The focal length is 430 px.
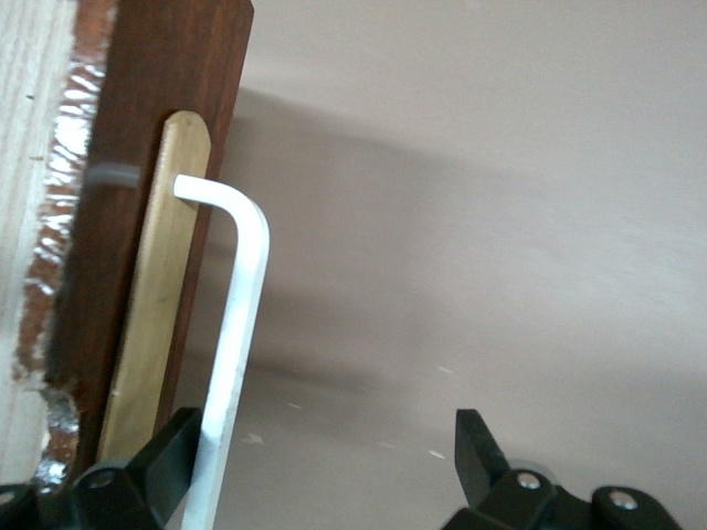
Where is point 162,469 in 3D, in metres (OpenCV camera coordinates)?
(-0.056, 0.058, 0.122)

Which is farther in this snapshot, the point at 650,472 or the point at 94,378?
the point at 650,472

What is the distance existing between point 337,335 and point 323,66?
0.592 ft

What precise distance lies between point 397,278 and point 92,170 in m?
0.197

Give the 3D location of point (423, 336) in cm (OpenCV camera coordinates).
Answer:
(4.3, 4.3, 27.9)

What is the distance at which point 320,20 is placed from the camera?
286 mm

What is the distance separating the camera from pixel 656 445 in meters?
0.265

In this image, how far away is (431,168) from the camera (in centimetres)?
28.0

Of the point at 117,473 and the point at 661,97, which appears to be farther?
the point at 661,97

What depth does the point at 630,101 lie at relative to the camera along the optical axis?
0.269 metres

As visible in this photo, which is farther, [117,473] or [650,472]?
[650,472]

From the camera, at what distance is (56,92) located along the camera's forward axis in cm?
10.8

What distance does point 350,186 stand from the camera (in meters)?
0.285

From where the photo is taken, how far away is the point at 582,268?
0.888 feet

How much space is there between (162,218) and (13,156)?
2.88 inches

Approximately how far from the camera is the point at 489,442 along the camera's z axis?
126mm

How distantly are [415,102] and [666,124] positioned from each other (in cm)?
15.8

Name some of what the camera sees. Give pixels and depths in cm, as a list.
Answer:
- drawer [145,221]: 13.6 cm
